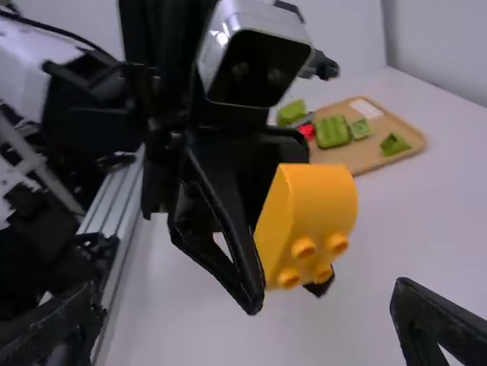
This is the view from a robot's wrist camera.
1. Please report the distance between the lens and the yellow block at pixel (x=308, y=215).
10.3 centimeters
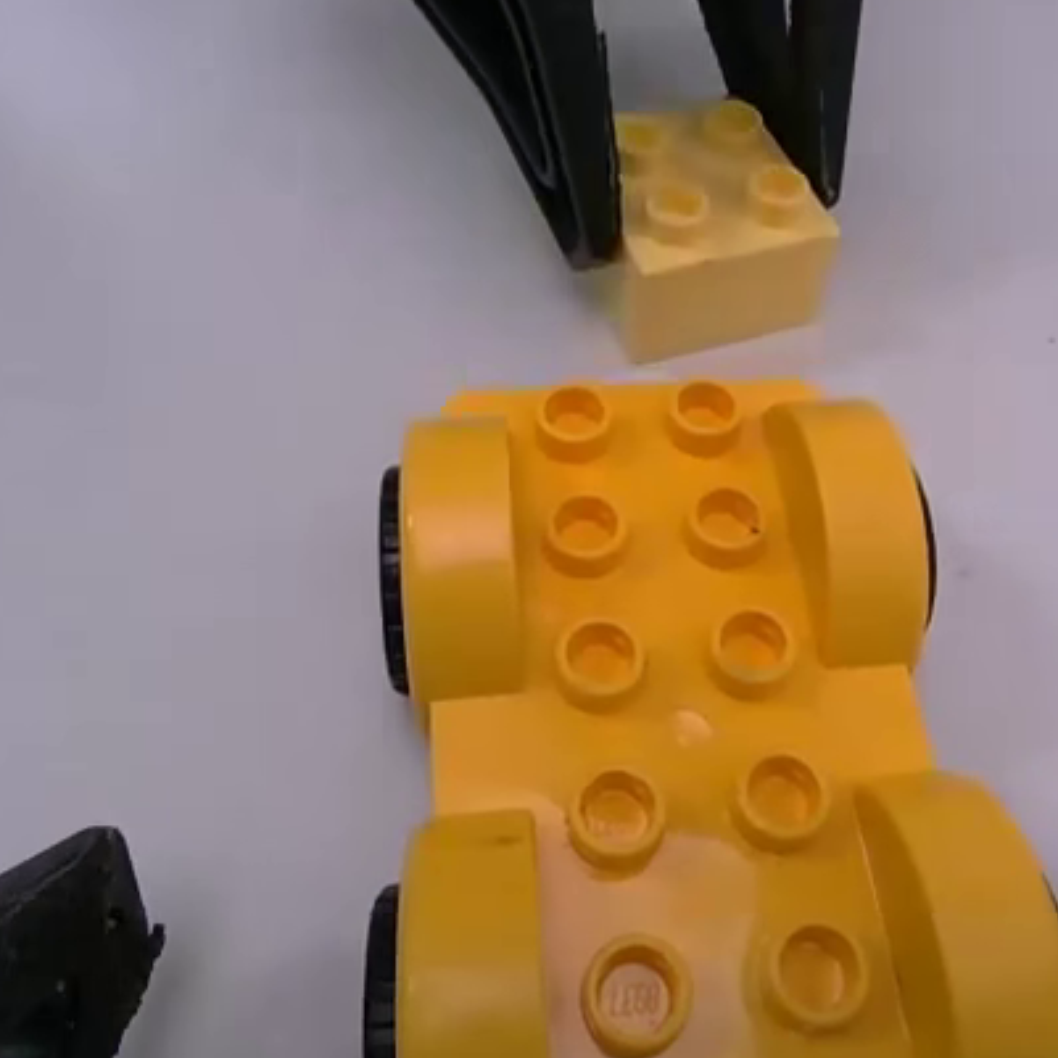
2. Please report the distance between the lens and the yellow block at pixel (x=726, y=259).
14.9 centimeters
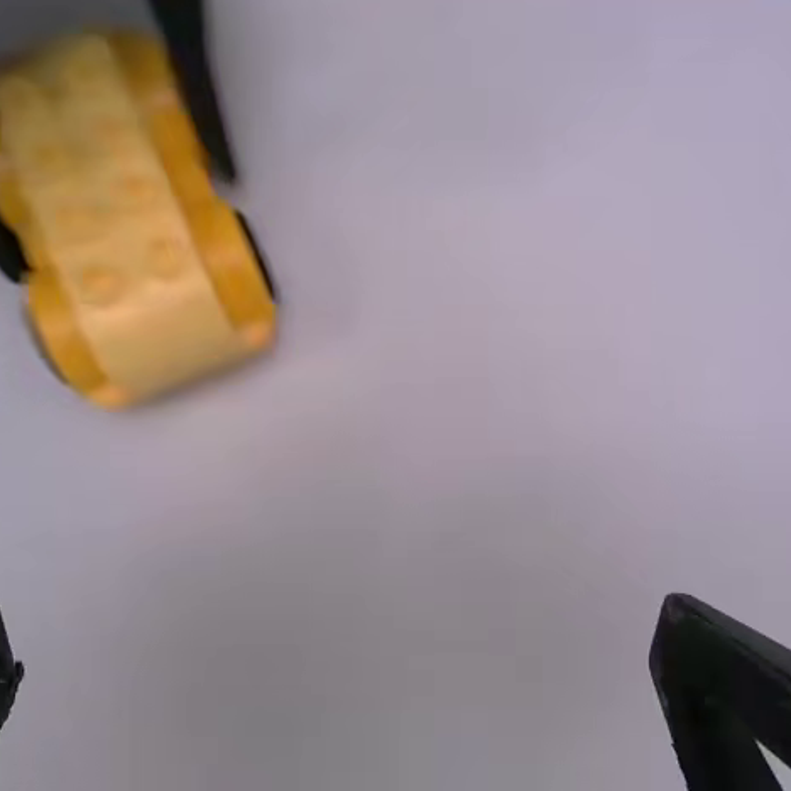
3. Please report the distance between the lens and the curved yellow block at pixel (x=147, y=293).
15.2 centimeters
